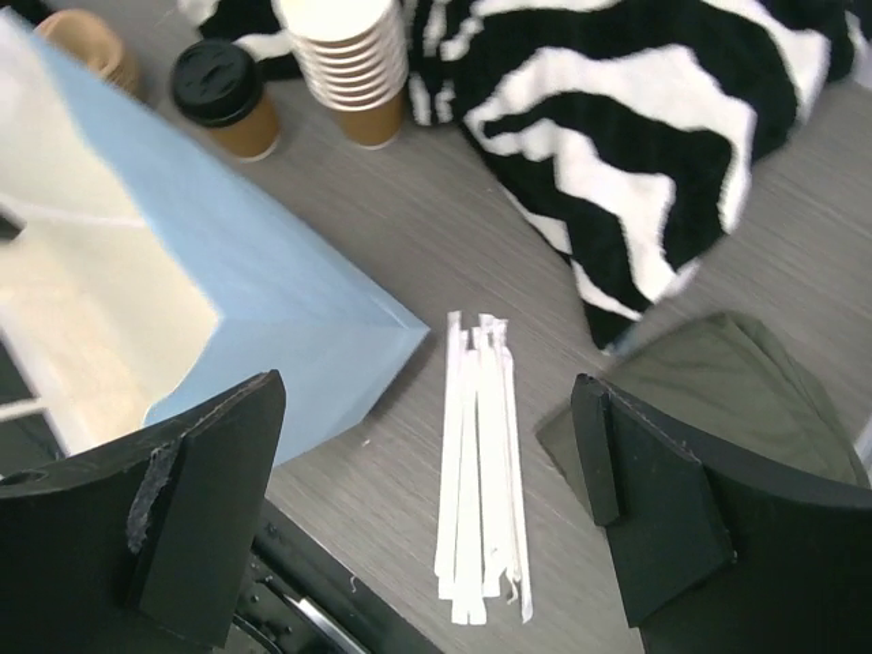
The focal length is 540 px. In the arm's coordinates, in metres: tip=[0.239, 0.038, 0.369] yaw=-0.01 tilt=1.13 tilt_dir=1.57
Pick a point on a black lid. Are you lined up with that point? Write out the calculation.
Black lid: at (215, 85)
Spot straight below the gripper: (445, 444)
Offset right in the picture ≈ -0.205 m
Offset up in the picture ≈ 0.310 m
Picture right, in the arm's axes = (cos(yaw), sin(yaw)) = (cos(-0.01), sin(-0.01)) = (1.000, -0.010)
Picture up, in the arm's axes = (-sin(yaw), cos(yaw)) = (0.010, 1.000)
Move = offset right × picture right + offset up × picture up = -0.205 × (1.000, -0.010) + 0.310 × (0.010, 1.000) = (-0.202, 0.312) m
Goal = tip + move = (0.239, 0.038) + (-0.202, 0.312) = (0.037, 0.350) m
Length of the move = √((-0.202)² + 0.312²) = 0.372 m
Lined up (within 0.02 m)? 0.372 ≥ 0.02, so no
